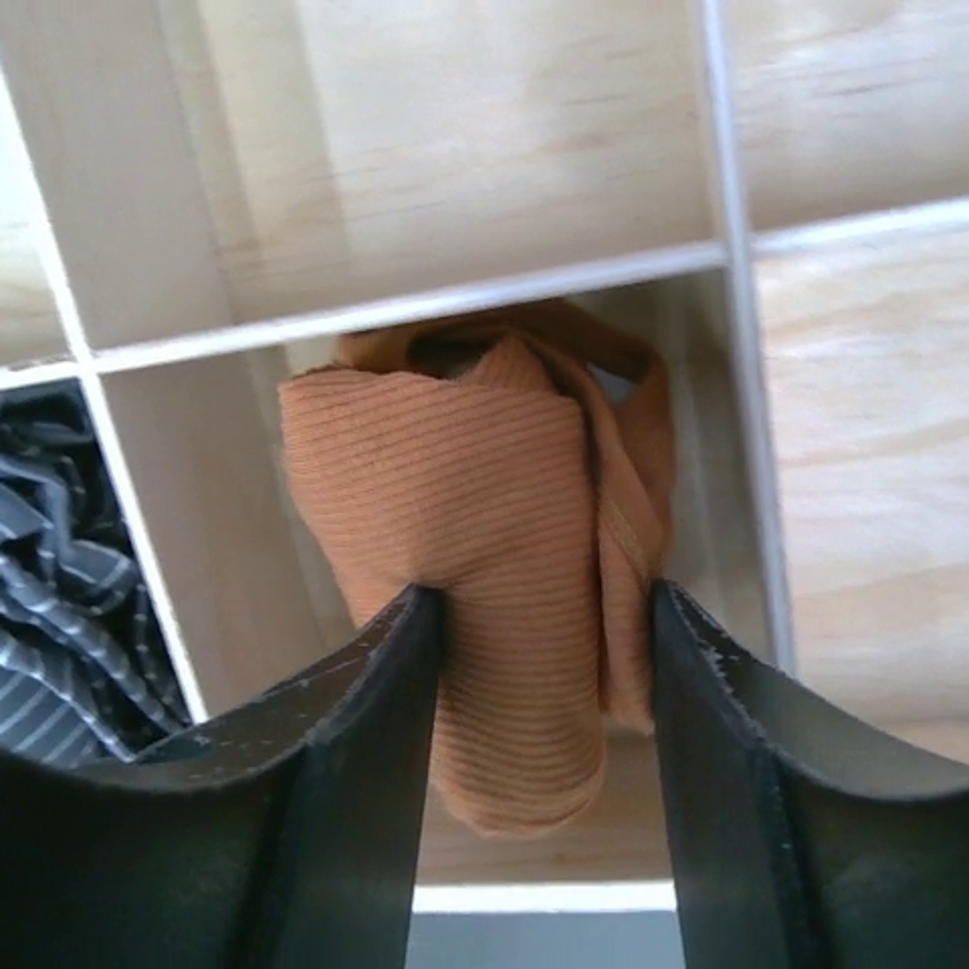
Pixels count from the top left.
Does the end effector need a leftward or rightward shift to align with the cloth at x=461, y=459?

left

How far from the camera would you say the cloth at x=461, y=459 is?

13.0 cm

